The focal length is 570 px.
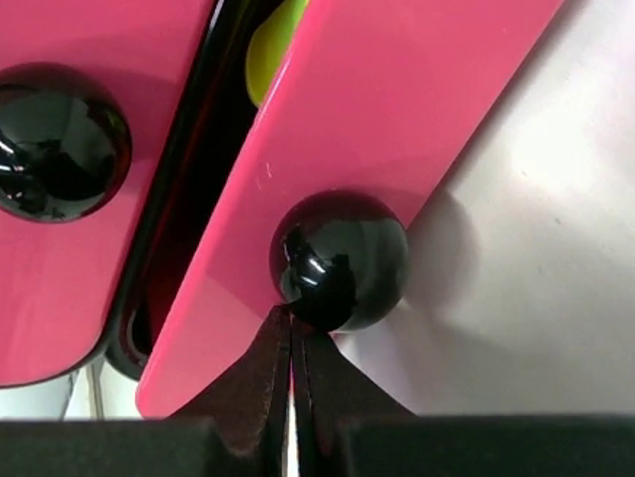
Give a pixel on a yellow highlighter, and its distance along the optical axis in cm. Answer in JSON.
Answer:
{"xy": [281, 34], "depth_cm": 11.9}

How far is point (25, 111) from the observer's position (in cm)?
10.1

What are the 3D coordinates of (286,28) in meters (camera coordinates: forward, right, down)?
(0.118, -0.006, -0.043)

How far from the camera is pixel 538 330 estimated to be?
0.392 ft

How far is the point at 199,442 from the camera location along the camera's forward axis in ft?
0.11

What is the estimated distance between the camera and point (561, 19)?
124mm

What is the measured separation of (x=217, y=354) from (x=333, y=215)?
5.9 centimetres

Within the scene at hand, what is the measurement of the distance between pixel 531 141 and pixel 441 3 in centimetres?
4.0

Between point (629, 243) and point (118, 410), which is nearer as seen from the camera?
point (629, 243)

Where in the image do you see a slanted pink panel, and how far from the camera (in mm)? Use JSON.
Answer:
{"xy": [452, 55], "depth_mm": 113}

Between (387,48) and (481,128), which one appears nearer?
(387,48)

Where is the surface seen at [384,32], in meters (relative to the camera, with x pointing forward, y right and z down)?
(0.106, 0.012, -0.038)

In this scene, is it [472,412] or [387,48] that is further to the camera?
[472,412]

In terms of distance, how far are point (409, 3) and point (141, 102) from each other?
6.0cm

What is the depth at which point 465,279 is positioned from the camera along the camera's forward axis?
5.44 inches

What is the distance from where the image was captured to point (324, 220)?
0.392 feet

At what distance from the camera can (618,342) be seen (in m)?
0.10

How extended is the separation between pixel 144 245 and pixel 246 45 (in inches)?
2.34

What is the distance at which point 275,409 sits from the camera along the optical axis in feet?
0.27

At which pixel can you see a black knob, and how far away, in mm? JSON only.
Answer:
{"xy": [337, 261], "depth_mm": 117}
